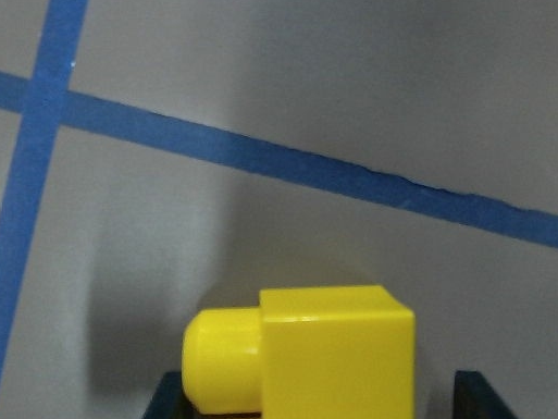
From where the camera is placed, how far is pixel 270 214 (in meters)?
0.15

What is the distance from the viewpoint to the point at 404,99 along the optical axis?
0.492 ft

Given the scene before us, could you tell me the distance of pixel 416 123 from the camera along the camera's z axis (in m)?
0.15

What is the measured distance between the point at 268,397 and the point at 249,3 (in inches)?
4.20

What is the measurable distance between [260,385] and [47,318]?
0.07m

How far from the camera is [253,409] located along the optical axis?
0.13 meters

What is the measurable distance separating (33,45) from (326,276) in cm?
10.6

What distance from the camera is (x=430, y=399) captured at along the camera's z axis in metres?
0.16

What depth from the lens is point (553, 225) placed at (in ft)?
0.51

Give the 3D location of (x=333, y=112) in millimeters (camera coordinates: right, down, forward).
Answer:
(16, -29, 148)

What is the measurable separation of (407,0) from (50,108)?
10.7 cm

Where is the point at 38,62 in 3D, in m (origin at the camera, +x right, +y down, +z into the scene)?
(-0.067, -0.041, 0.141)

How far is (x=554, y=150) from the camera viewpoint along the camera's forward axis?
0.508ft

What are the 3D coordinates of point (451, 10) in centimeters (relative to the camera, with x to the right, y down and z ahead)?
(5.2, -5.9, 14.9)

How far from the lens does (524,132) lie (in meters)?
0.15

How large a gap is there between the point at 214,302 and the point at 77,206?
4.8 cm

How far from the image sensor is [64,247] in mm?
145

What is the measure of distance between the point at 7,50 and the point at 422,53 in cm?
11.8
